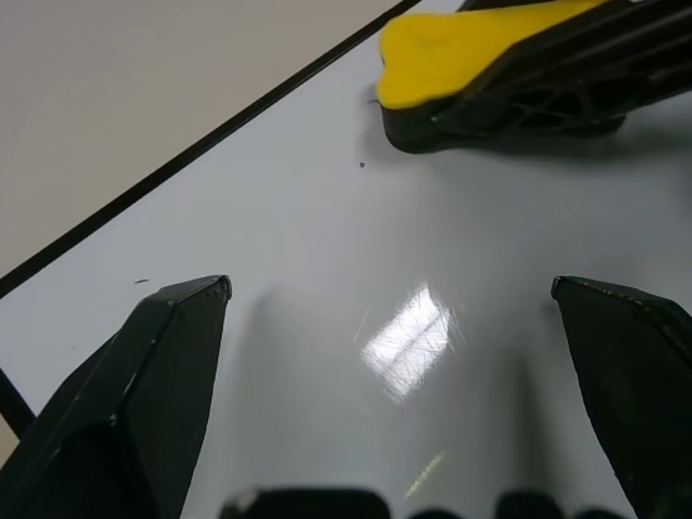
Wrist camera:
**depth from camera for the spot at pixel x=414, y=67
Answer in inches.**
Around 5.1 in

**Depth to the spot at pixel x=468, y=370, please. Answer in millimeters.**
Around 110 mm

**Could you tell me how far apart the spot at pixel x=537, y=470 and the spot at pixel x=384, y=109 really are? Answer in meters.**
Around 0.091 m

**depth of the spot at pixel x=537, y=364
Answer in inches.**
Around 4.3 in

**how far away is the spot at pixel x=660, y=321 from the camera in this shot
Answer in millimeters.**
Around 71 mm

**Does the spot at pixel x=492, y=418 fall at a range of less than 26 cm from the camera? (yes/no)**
Yes

